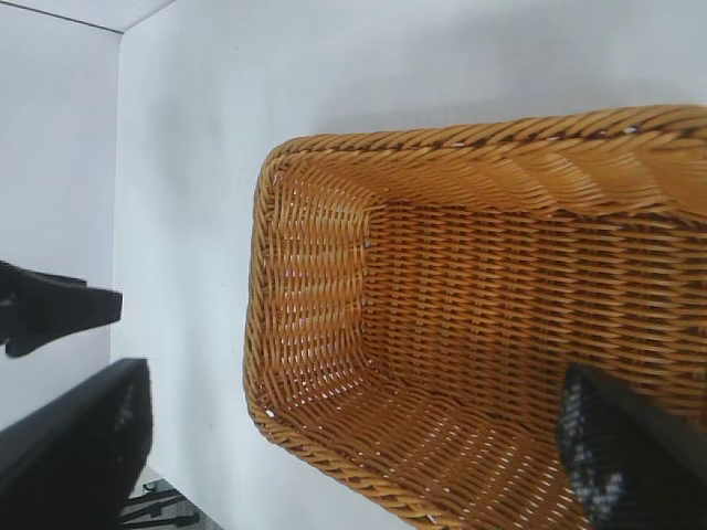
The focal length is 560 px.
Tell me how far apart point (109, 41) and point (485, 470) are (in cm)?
73.1

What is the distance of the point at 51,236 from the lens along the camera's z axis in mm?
761

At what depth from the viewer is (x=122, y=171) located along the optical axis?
2.455ft

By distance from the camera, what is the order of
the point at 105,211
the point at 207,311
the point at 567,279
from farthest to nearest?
the point at 105,211 > the point at 207,311 > the point at 567,279

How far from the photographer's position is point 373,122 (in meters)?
0.410

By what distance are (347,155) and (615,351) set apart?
17.1cm

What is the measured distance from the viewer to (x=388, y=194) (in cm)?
38.3

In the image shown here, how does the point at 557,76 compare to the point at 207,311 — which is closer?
the point at 557,76

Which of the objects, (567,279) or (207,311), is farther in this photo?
(207,311)

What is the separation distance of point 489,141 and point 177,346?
1.625ft

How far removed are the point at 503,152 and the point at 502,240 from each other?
0.326 ft

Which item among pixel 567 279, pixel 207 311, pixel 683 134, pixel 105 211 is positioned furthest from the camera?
pixel 105 211

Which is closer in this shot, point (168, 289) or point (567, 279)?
point (567, 279)

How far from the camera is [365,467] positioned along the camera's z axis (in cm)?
30.8

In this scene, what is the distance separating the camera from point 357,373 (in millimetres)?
404

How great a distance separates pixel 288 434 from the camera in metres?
0.345

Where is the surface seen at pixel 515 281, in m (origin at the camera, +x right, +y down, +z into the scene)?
(0.090, 0.016, 0.324)

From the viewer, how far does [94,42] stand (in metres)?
0.754

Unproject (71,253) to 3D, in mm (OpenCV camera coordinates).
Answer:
(-391, 2, 781)

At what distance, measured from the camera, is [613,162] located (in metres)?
0.223

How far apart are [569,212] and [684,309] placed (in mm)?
72

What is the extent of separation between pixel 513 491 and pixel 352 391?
14.1cm

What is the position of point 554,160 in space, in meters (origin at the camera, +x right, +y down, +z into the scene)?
(0.081, -0.038, 0.235)
